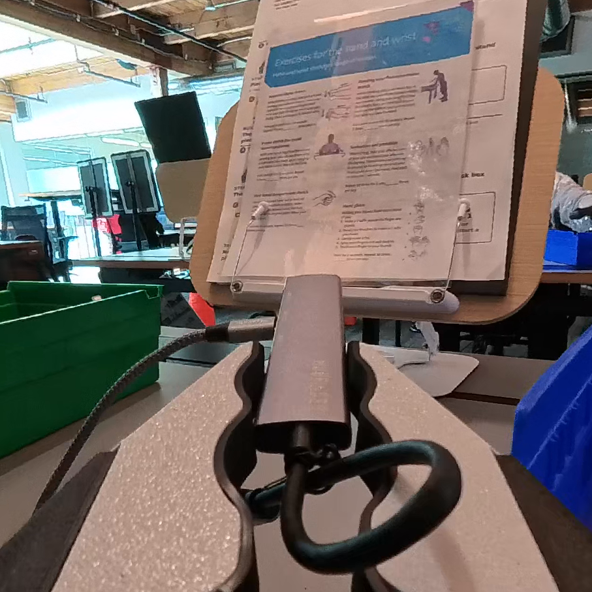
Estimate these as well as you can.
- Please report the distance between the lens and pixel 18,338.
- ~39.1 centimeters
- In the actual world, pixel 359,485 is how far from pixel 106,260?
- ~224.8 centimeters
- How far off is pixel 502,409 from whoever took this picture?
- ~45.8 centimeters
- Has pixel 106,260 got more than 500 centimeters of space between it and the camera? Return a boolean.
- false
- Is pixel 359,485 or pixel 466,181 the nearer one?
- pixel 359,485
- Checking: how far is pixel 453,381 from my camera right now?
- ~52.7 centimeters
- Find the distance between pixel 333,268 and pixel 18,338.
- ~26.5 centimeters
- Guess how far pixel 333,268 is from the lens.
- ~49.2 centimeters
